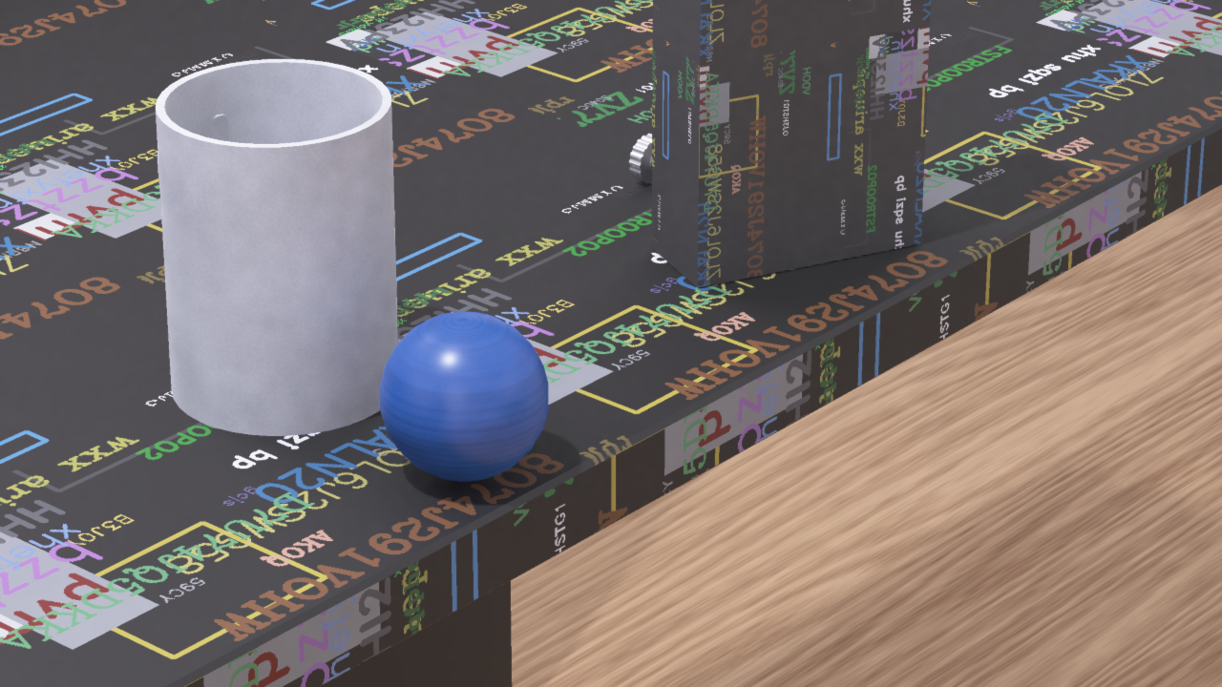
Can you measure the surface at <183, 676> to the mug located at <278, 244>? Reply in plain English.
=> From the surface at <183, 676> to the mug located at <278, 244> it is 0.18 m.
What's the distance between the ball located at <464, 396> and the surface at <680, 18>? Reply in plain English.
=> Measured in 3D, the distance from the ball located at <464, 396> to the surface at <680, 18> is 0.21 m.
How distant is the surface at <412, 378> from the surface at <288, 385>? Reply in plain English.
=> The actual distance between the surface at <288, 385> and the surface at <412, 378> is close to 0.07 m.
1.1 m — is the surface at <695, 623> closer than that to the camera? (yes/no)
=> No
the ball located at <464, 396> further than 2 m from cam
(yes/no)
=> No
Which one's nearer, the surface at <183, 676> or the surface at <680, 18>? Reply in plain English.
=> In this photo, of the surface at <183, 676> and the surface at <680, 18>, the one closer to the camera is the surface at <183, 676>.
